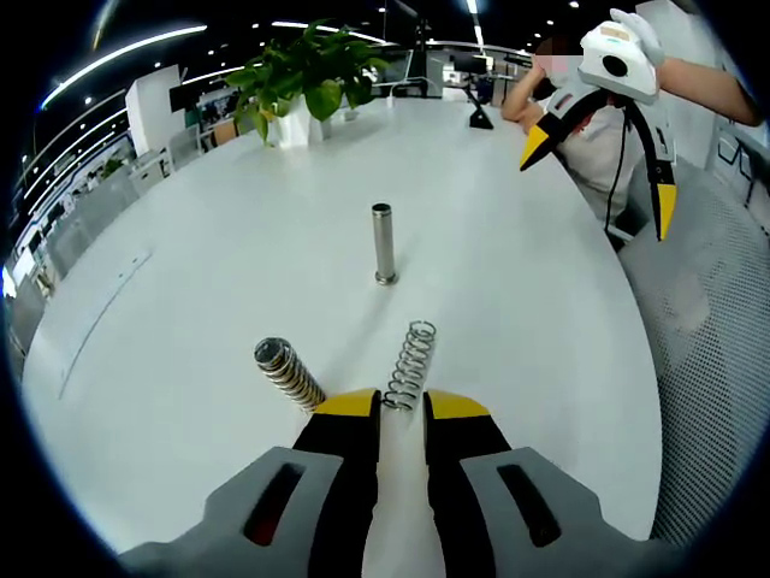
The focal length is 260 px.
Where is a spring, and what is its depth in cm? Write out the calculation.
Position in the image: (407, 378)
Edge pixels: (397, 360), (427, 371)
Size in the image = sqrt((427 - 397)^2 + (371 - 360)^2) = 32 px
Physical size: about 1.7 cm
Depth = focal length * physical size / size in the image = 260 * 1.7 / 32 = 13.8 cm
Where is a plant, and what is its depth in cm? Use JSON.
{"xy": [321, 69], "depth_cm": 35.1}
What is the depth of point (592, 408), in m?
0.104
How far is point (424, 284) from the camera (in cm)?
18.0
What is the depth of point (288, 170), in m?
0.377
